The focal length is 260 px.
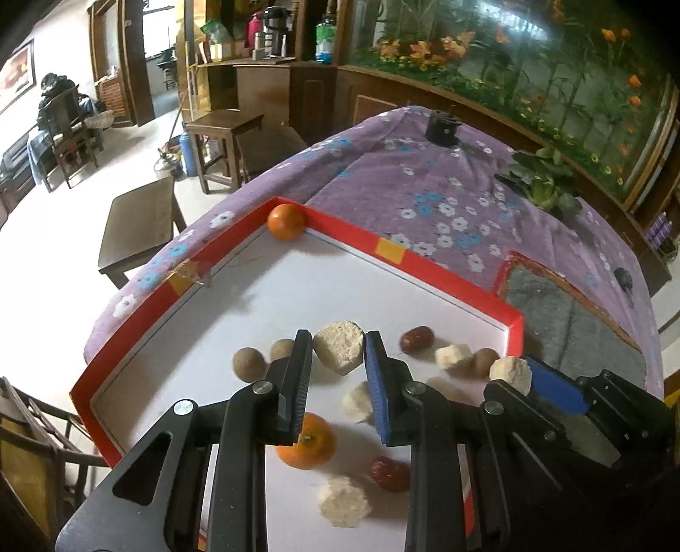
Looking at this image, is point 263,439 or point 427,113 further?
point 427,113

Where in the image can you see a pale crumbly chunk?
[339, 346]

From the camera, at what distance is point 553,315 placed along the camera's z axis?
0.732 ft

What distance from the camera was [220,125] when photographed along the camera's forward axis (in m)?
1.054

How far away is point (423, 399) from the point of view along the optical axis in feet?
0.235

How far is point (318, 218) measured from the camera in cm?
23.8

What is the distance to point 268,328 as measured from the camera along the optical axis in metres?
0.183

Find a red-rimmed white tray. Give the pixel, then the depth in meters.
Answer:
(446, 272), 0.206 meters

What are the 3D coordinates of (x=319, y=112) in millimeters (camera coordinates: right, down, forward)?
(-97, -941, 1282)

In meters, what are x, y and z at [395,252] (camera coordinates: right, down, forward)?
(0.050, -0.021, 0.220)

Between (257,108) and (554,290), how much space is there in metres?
1.650

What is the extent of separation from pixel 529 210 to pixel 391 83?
1.093 meters

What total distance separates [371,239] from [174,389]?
7.72 inches

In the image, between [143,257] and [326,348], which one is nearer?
[326,348]

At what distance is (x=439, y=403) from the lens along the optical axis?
0.069 meters

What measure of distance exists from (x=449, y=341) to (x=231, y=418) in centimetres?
17.7

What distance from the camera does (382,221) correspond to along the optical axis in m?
0.284

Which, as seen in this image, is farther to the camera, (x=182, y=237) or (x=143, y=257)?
(x=143, y=257)

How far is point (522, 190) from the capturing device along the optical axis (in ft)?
1.248
